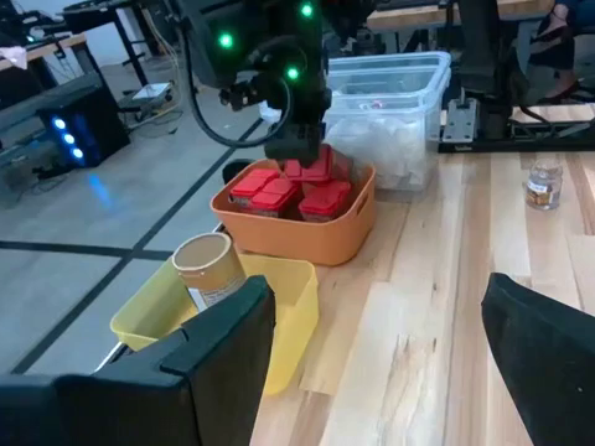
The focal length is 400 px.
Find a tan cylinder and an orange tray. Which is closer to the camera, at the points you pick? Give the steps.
Tan cylinder: at (206, 262), depth ~ 39.7 cm
Orange tray: at (325, 243), depth ~ 50.3 cm
Compare the depths: 39.7 < 50.3
Closer to the camera: tan cylinder
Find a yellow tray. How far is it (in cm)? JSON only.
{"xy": [159, 307], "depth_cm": 45.9}
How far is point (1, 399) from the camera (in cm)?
3.6
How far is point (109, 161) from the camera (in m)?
3.360
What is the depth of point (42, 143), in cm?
330.9
